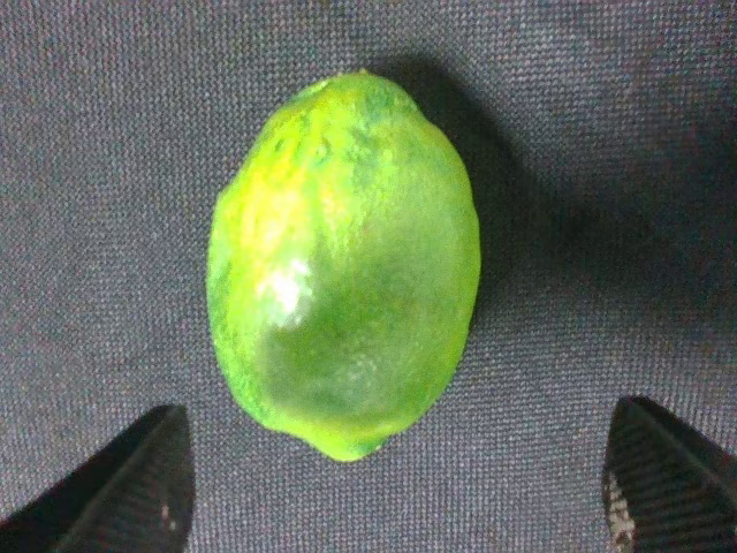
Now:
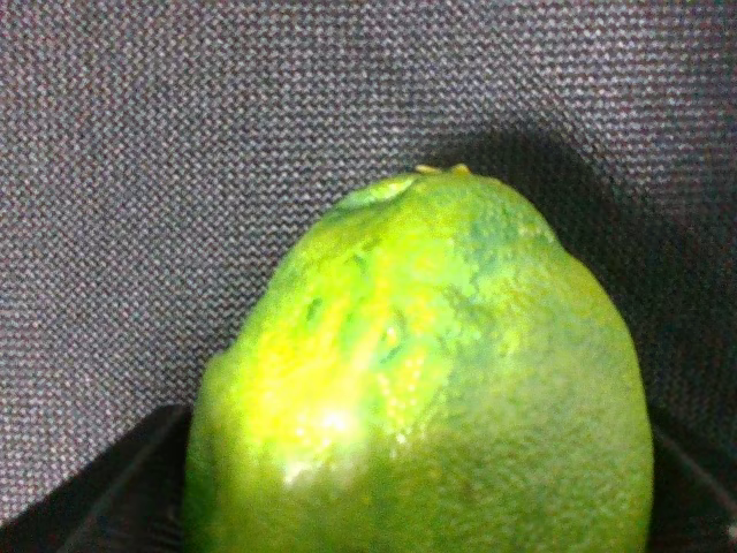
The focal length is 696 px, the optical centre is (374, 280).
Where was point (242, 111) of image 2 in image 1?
[248, 47]
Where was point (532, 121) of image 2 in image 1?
[436, 44]
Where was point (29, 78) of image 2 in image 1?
[109, 33]
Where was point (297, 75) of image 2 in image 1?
[283, 21]
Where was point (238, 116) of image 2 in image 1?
[246, 51]
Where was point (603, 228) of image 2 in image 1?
[488, 114]
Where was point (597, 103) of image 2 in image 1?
[477, 30]
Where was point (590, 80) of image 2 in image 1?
[470, 15]
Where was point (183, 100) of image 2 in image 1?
[210, 42]
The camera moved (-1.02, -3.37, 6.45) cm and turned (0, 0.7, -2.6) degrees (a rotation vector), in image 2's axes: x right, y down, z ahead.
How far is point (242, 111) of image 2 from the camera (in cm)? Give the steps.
Match in image 1: (248, 47)
Lens distortion: small
Corrected for the turn = (248, 47) rotated by (0, -0.7, 2.6) degrees = (250, 41)
Parallax in y = 41 - 111 = -70 px
Pixels from centre = 41 - 280 = -239 px
Depth = (focal length · move down - pixels from centre · move ahead) / parallax = (696 · (-3.37) - (-239) · 6.45) / (-70) = (-2345.52 - (-1541.55)) / (-70) = -803.97 / (-70) = 11.5 cm
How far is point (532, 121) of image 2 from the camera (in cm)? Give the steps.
Match in image 1: (436, 44)
Lens distortion: small
Corrected for the turn = (436, 44) rotated by (0, -0.7, 2.6) degrees = (438, 47)
Parallax in x = 438 - 532 = -94 px
Pixels from centre = 438 - 374 = 64 px
Depth = (focal length · move right - pixels from centre · move ahead) / parallax = (696 · (-1.02) - 64 · 6.45) / (-94) = (-709.92 - 412.8) / (-94) = -1122.72 / (-94) = 11.9 cm
